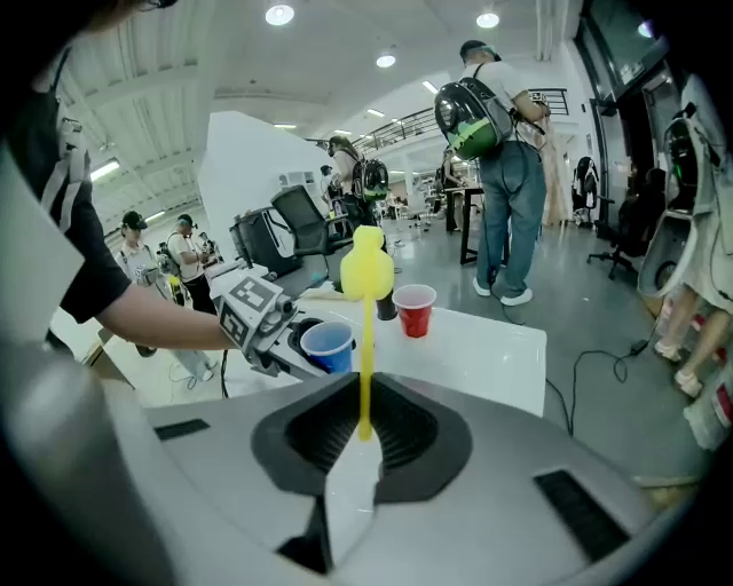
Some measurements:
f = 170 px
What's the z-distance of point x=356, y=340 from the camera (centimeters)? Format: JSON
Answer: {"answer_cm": 35.5}
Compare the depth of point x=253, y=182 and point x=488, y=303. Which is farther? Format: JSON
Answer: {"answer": "point x=253, y=182"}
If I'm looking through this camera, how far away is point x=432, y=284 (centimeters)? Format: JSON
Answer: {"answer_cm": 147.3}
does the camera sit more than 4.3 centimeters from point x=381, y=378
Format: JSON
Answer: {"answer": true}
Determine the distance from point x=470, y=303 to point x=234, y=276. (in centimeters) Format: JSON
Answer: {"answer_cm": 180.1}
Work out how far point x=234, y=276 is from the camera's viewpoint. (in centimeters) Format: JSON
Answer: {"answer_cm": 118.1}
